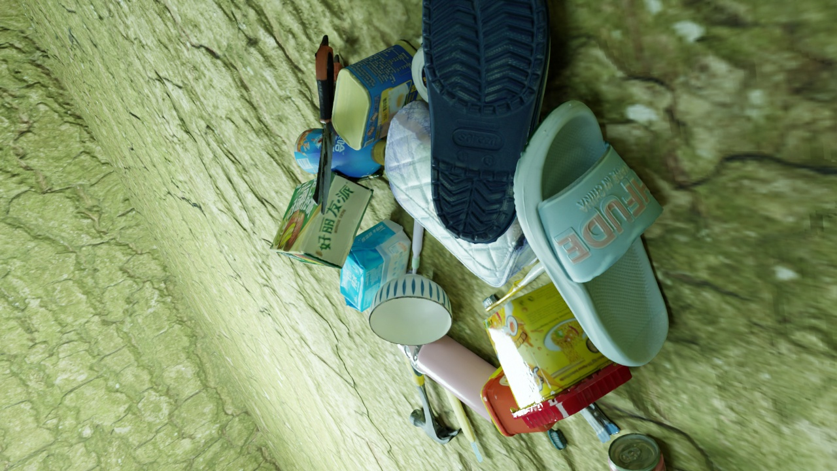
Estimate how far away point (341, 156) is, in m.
0.744
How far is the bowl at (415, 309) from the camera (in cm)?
84.5
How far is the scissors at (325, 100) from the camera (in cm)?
68.2
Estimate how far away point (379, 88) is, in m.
0.627
